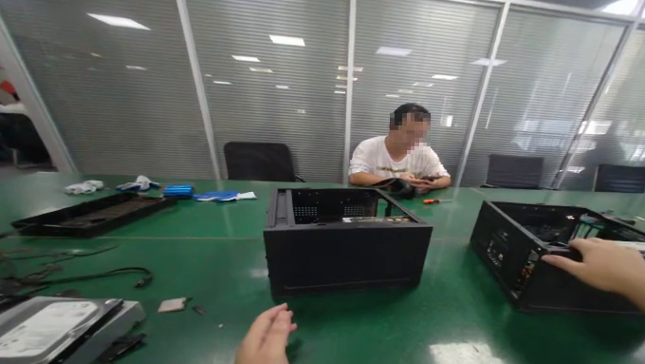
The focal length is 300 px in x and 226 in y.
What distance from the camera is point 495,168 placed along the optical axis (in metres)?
2.26

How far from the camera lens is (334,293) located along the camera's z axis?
19.45 inches

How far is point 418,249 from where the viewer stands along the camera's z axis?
19.71 inches

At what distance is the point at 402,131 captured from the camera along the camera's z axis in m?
1.47

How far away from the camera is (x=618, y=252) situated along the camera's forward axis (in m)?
0.33

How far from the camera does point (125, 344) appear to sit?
15.18 inches

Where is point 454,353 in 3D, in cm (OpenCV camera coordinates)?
(18.1, 31.2, 33.0)

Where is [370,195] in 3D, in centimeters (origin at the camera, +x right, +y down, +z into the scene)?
(13.4, 4.8, 84.0)

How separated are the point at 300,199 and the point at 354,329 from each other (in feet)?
1.65

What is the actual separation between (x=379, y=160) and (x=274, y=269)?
132.3 centimetres

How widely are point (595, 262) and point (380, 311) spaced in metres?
0.33

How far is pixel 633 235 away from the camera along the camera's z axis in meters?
0.51

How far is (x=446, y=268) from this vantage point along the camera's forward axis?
2.032 ft

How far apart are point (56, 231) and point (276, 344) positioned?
0.83 m

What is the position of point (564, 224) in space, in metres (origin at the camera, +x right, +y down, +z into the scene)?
(0.637, 0.133, 0.683)

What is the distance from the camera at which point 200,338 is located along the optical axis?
401mm
